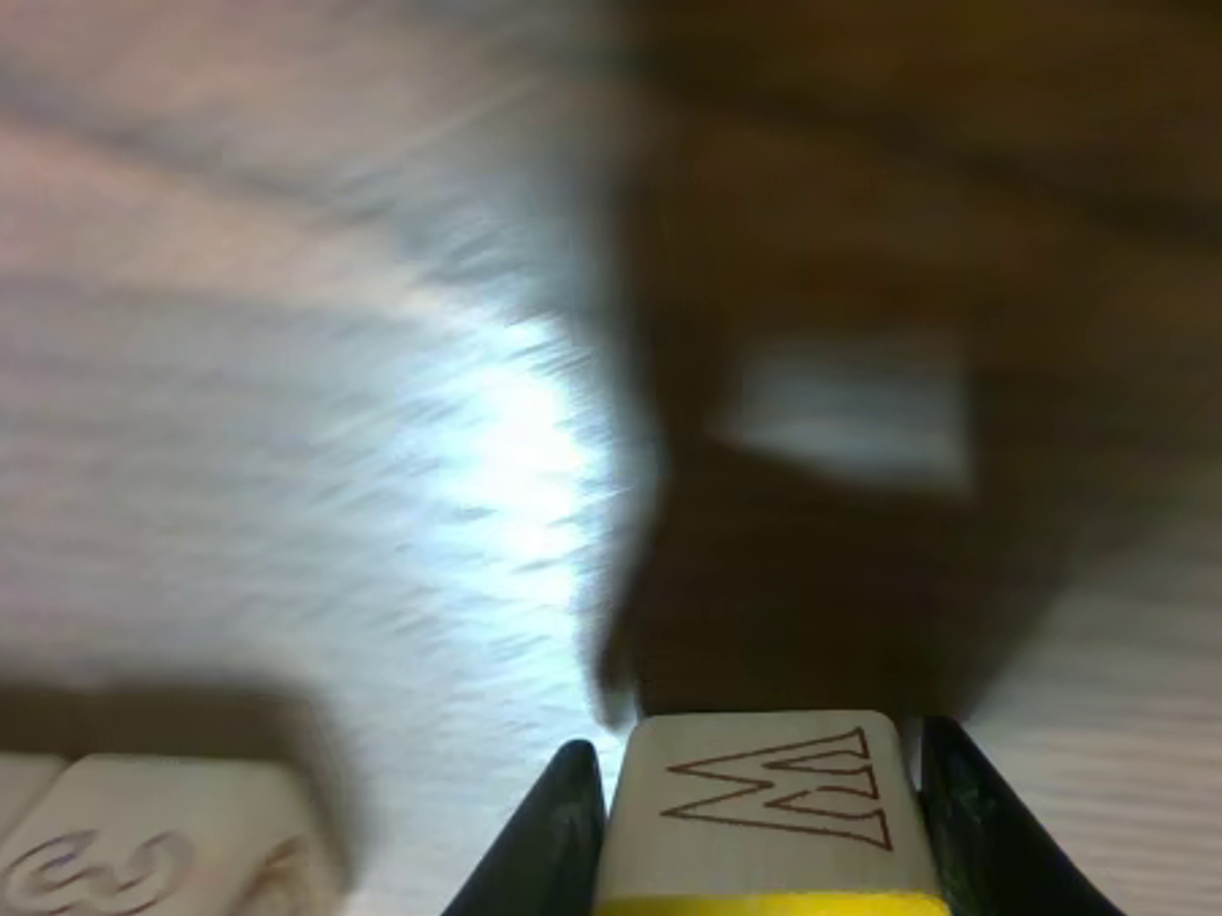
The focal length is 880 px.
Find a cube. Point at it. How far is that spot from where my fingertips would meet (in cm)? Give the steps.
Where the fingertips would meet: pixel (732, 806), depth: about 9.5 cm
Cube: pixel (762, 865), depth: about 7.4 cm
Ahead = object depth - fingertip depth = 7.4 - 9.5 = -2.1 cm
Right of the fingertips: about 0.3 cm
Down from the fingertips: about -0.3 cm
Straight-line distance = sqrt(ahead^2 + right^2 + down^2) = sqrt((-2.1)^2 + 0.3^2 + (-0.3)^2) = 2.1 cm
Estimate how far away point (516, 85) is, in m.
0.066
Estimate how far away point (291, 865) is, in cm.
11.0
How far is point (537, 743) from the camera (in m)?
0.106
